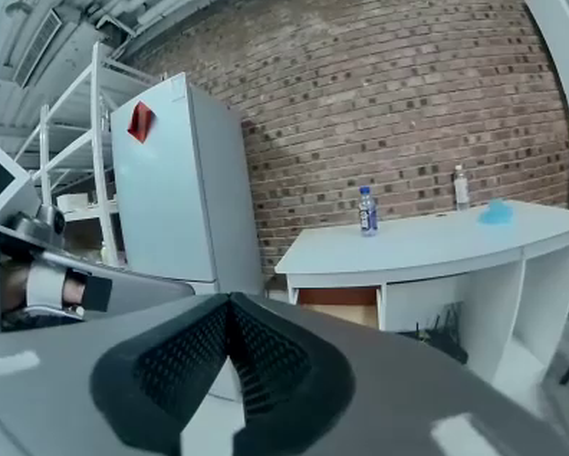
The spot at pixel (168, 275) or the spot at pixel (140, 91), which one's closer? the spot at pixel (168, 275)
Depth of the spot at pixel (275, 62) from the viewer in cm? 106 centimetres
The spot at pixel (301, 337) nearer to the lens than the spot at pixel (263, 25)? yes
